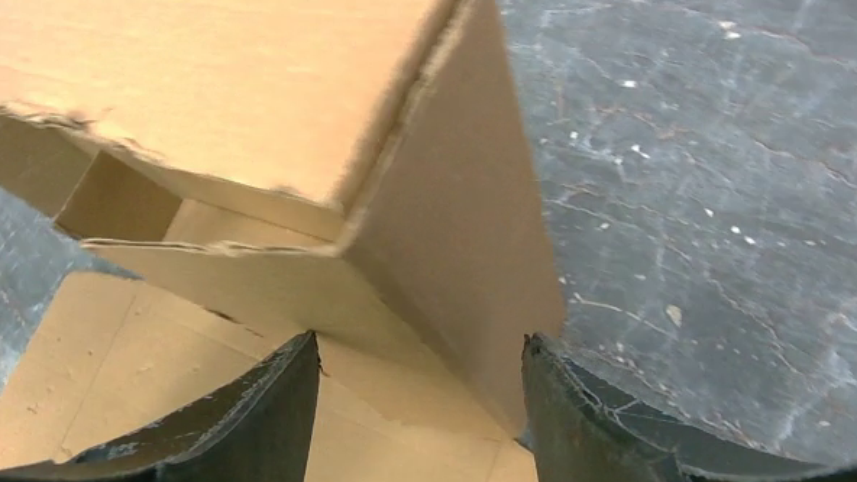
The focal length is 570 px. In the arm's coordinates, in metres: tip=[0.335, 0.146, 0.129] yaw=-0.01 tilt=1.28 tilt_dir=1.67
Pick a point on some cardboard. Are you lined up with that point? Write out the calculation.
Cardboard: pixel (275, 132)
Where the gripper would land if lowered straight down: (418, 346)
Gap right in the picture ≈ -0.005 m
Gap up in the picture ≈ 0.024 m
Picture right, in the arm's axes = (cos(yaw), sin(yaw)) = (cos(-0.01), sin(-0.01)) = (1.000, -0.010)
Picture up, in the arm's axes = (-sin(yaw), cos(yaw)) = (0.010, 1.000)
Move = gap right × picture right + gap up × picture up = -0.005 × (1.000, -0.010) + 0.024 × (0.010, 1.000) = (-0.005, 0.024) m
New position = tip + move = (0.335, 0.146) + (-0.005, 0.024) = (0.330, 0.170) m
Length of the move = √((-0.005)² + 0.024²) = 0.025 m
Lined up (within 0.02 m)? 0.025 ≥ 0.02, so no
